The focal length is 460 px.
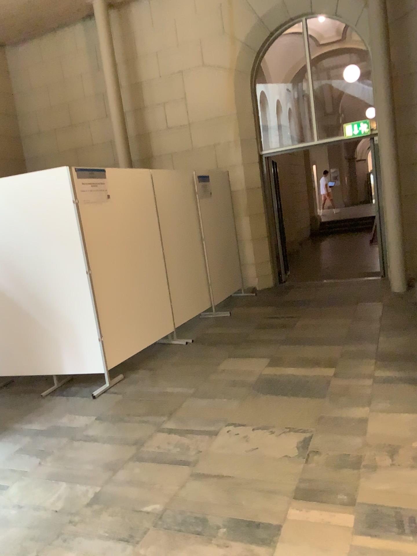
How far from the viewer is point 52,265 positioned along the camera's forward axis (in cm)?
403

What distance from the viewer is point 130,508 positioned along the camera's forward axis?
2334mm

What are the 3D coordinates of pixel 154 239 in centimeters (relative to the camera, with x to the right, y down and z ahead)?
(-58, -40, 487)

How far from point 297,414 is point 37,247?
8.52 feet

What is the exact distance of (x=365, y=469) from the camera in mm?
2404

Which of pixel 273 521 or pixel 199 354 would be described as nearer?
pixel 273 521

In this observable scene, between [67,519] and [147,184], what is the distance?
3.29 m

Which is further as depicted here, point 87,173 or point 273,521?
point 87,173

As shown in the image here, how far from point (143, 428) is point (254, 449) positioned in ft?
2.87

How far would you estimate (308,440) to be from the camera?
2.74m

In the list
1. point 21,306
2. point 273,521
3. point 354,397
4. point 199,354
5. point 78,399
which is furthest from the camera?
point 199,354

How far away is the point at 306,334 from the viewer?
4703mm

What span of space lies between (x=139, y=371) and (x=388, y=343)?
2.32 m

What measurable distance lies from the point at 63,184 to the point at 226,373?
2129 mm

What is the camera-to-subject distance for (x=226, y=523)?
2125mm

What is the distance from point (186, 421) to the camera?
3211 millimetres

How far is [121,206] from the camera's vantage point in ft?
14.6

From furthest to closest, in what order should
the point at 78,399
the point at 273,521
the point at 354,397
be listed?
1. the point at 78,399
2. the point at 354,397
3. the point at 273,521

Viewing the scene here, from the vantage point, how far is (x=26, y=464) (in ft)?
9.63

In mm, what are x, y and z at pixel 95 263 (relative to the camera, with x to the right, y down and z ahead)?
(-1006, -120, 4066)

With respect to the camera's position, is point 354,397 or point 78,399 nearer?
point 354,397

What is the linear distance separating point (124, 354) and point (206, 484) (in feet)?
6.88

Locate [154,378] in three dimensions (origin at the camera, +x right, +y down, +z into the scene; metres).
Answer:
(-0.50, 0.92, 4.15)
